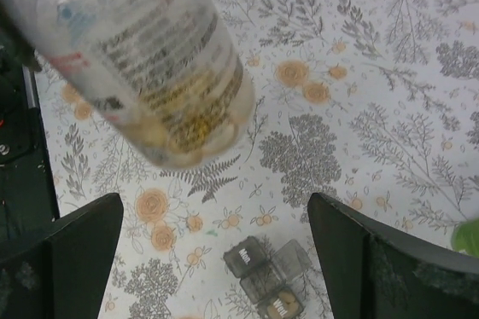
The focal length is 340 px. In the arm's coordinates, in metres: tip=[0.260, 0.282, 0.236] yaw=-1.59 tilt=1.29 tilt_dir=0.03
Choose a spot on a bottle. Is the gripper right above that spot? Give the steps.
Bottle: at (126, 23)
Where the gripper would land: (212, 203)
Error right in the image ≈ -0.003 m
Error up in the image ≈ 0.019 m
Image right, in the arm's axes = (cos(yaw), sin(yaw)) = (cos(-1.59), sin(-1.59)) = (-0.019, -1.000)
Image up, in the arm's axes = (-sin(yaw), cos(yaw)) = (1.000, -0.019)
Move = error right * image right + error up * image up = -0.003 * (-0.019, -1.000) + 0.019 * (1.000, -0.019) = (0.019, 0.003) m
Target = tip + move = (0.260, 0.282) + (0.019, 0.003) = (0.279, 0.285) m
Length of the move = sqrt(0.019^2 + 0.003^2) = 0.019 m
Lined up (within 0.02 m)? 0.019 < 0.02, so yes
